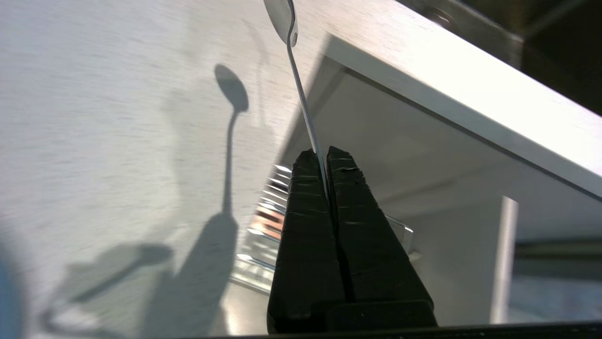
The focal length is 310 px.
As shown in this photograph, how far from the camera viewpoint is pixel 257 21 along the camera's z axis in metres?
0.314

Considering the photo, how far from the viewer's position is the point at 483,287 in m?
0.371

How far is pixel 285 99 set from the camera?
11.78 inches

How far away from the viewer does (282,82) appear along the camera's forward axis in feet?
0.995

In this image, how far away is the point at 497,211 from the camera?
400 mm

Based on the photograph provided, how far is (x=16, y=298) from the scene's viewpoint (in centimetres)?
21.4

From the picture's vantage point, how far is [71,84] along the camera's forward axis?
256 mm

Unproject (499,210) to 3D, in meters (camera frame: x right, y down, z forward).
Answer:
(0.263, 0.049, 0.397)

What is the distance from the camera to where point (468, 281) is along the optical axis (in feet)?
1.301

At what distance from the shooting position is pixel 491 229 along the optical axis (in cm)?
39.6
